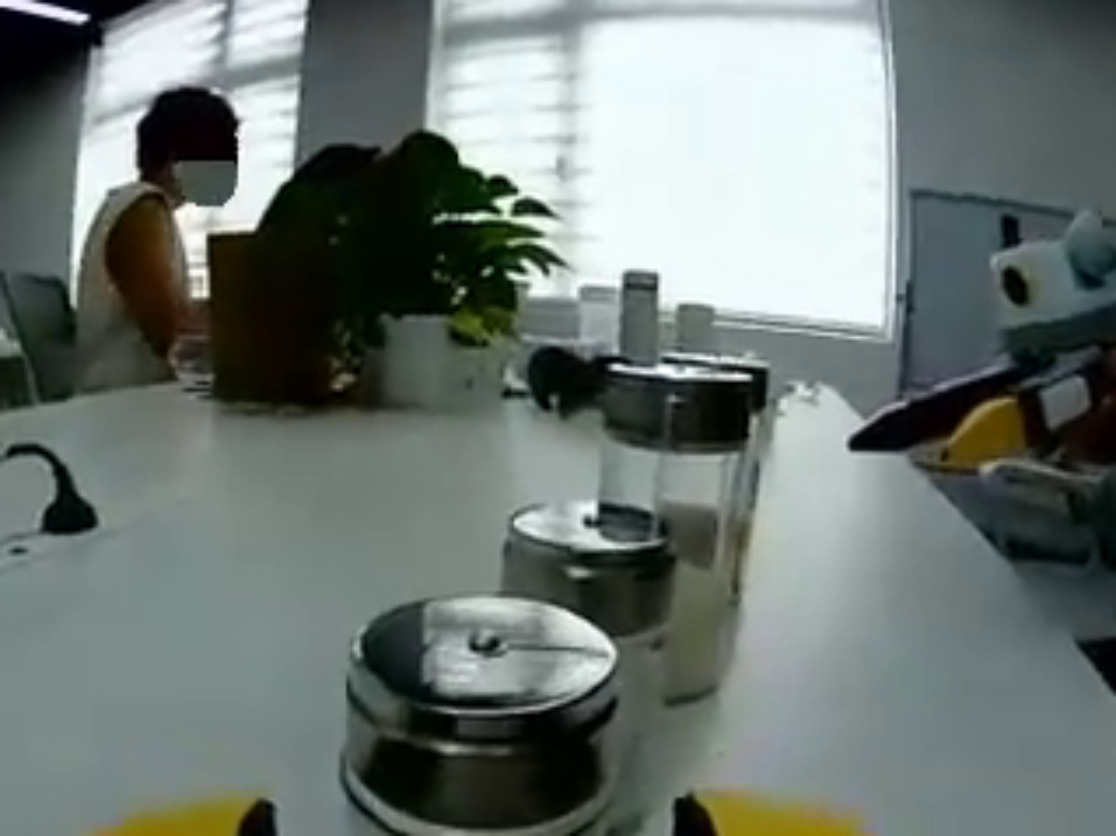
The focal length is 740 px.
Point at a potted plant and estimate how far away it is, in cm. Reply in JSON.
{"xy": [432, 243], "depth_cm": 94.0}
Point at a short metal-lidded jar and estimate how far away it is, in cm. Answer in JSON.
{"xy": [477, 778], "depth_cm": 9.9}
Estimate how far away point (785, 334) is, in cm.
225.0
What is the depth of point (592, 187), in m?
2.414
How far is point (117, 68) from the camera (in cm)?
325.0
